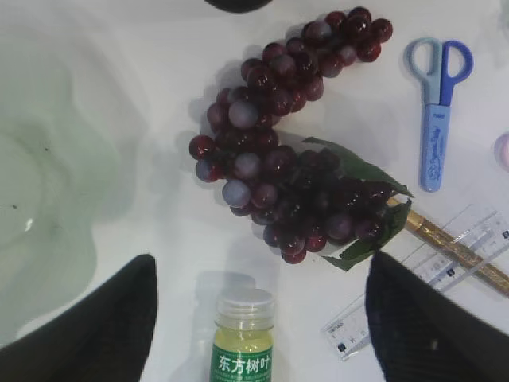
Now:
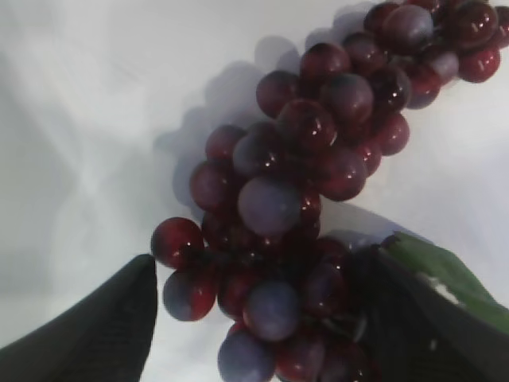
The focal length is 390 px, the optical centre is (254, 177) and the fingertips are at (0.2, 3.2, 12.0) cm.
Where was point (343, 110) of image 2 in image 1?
[279, 71]
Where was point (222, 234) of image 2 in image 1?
[224, 139]
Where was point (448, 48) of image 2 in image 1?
[347, 43]
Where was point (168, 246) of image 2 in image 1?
[197, 148]
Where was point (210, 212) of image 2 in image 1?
[218, 129]
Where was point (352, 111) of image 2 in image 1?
[284, 72]
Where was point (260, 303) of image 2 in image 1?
[240, 159]
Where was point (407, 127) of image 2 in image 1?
[322, 85]
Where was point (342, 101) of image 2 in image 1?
[278, 67]
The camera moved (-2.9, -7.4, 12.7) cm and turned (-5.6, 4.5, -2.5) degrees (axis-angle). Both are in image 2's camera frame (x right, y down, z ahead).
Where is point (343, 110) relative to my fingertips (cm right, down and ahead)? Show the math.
Same point in image 1: (279, 71)
Lens distortion: small
With the camera's turn undone = (279, 71) rotated by (5.6, -4.5, 2.5) degrees = (254, 30)
Disparity in x = 254 − 343 = -89 px
Pixels from centre = 254 − 254 = 0 px
Depth = (focal length × move right − pixels from centre × move ahead) / disparity = (390 × (-2.9) − 0 × 12.7) / (-89) = (-1131 − 0) / (-89) = -1131 / (-89) = 12.7 cm
Right of the camera = (x − centre x) × depth / focal length = (343 − 254) × 12.7 / 390 = 2.9 cm
Down from the camera = (y − centre y) × depth / focal length = (110 − 177) × 12.7 / 390 = -2.2 cm
From the fingertips = (right, down, depth) − fingertips = (2.9, -2.2, 12.7) − (0.2, 3.2, 12.0) = (2.7, -5.4, 0.7) cm
Would closing now pinch that exact spot? no
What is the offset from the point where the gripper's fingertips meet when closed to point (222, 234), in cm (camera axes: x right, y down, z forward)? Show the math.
Same point in image 1: (224, 139)
Lens distortion: small
With the camera's turn undone = (224, 139) rotated by (5.6, -4.5, 2.5) degrees = (195, 97)
Disparity in y = 97 − 234 = -137 px
Pixels from centre = 97 − 177 = -80 px
Depth = (focal length × move down − pixels from centre × move ahead) / disparity = (390 × (-7.4) − (-80) × 12.7) / (-137) = (-2886 − (-1016)) / (-137) = -1870 / (-137) = 13.6 cm
Right of the camera = (x − centre x) × depth / focal length = (222 − 254) × 13.6 / 390 = -1.1 cm
Down from the camera = (y − centre y) × depth / focal length = (234 − 177) × 13.6 / 390 = 2.0 cm
From the fingertips = (right, down, depth) − fingertips = (-1.1, 2.0, 13.6) − (0.2, 3.2, 12.0) = (-1.3, -1.2, 1.6) cm
Would closing now pinch that exact spot? no
